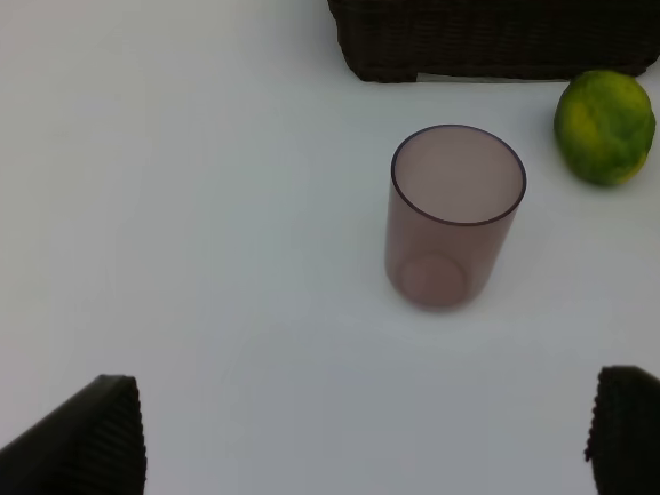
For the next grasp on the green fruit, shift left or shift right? right
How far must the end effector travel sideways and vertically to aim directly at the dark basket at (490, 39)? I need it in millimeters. 98 to the right / 4 up
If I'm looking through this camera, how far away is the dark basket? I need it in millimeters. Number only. 487
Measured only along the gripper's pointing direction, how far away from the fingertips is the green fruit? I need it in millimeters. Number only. 316
